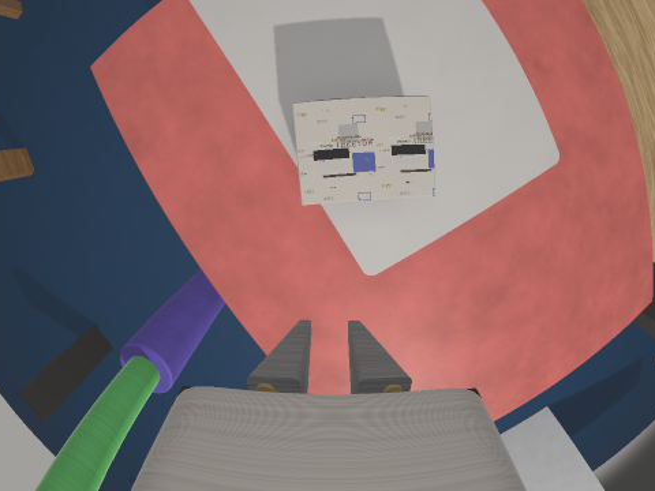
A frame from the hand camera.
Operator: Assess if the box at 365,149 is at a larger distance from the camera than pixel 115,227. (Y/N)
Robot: N
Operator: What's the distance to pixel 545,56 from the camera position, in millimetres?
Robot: roughly 254 mm
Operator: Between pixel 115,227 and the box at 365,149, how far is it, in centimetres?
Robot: roughly 150.0 cm
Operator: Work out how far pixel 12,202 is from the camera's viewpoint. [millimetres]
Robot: roughly 1236 mm
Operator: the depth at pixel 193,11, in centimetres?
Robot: roughly 25.1 cm
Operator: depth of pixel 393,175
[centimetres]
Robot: roughly 22.8 cm
